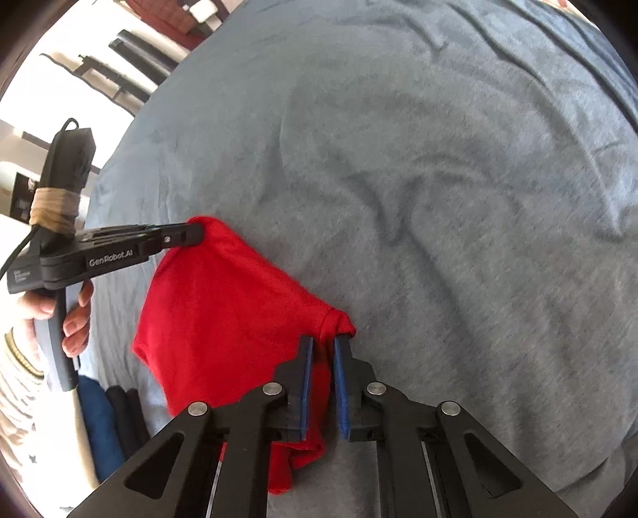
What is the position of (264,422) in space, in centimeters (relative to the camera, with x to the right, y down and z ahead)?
(-1.7, 4.5, 6.3)

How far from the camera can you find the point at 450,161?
109 mm

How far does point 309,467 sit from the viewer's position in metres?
0.117

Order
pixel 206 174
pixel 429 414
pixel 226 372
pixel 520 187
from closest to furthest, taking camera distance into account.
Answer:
1. pixel 429 414
2. pixel 520 187
3. pixel 226 372
4. pixel 206 174

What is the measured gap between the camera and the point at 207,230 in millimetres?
179

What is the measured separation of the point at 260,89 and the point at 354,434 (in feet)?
1.012

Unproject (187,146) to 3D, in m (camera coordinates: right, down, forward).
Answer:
(-0.173, -0.162, 0.254)

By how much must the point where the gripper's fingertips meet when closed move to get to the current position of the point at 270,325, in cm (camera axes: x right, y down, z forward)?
(-3.1, -0.6, 1.1)

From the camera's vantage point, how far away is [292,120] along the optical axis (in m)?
0.173

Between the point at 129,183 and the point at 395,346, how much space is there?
0.536 metres

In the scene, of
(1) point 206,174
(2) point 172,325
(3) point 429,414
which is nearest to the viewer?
(3) point 429,414

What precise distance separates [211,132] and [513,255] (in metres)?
0.300

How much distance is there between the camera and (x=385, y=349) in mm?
107

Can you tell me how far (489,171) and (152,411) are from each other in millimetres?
374

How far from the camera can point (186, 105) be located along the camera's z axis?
1.079ft

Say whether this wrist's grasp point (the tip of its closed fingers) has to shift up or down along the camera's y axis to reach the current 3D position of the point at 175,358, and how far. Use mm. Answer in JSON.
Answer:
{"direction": "down", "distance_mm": 28}

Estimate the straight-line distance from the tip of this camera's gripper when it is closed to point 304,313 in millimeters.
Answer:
19

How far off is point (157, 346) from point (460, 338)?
8.29 inches

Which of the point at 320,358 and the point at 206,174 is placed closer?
the point at 320,358

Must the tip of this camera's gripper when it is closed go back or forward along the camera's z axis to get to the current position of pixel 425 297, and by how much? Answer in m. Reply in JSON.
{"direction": "back", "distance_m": 0.025}

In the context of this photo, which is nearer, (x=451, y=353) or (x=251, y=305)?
(x=451, y=353)

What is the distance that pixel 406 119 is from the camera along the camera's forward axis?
0.127 metres

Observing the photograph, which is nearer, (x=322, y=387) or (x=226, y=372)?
(x=322, y=387)

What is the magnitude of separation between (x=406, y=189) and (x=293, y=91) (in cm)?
16.0

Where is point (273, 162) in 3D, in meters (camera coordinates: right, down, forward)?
(-0.036, -0.082, 0.168)

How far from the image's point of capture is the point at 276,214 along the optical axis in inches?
6.13

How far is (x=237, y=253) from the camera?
161mm
